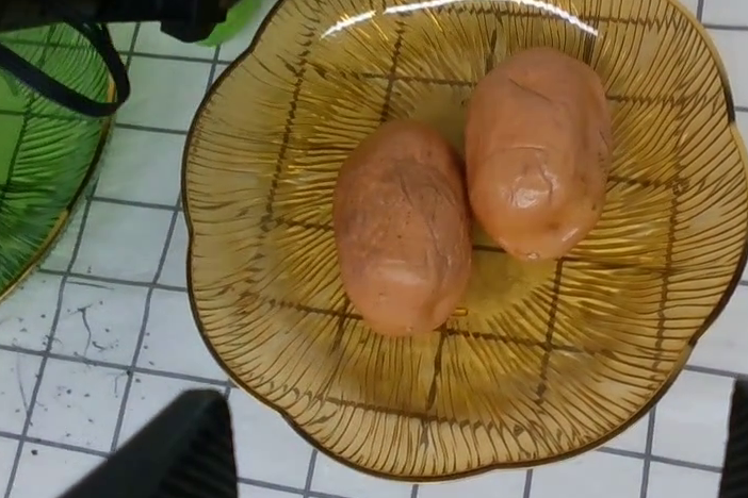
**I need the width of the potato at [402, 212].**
around 0.056 m

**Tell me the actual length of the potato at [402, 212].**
around 0.091 m

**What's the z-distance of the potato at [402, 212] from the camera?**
around 0.396 m

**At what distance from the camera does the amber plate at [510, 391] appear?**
around 0.427 m

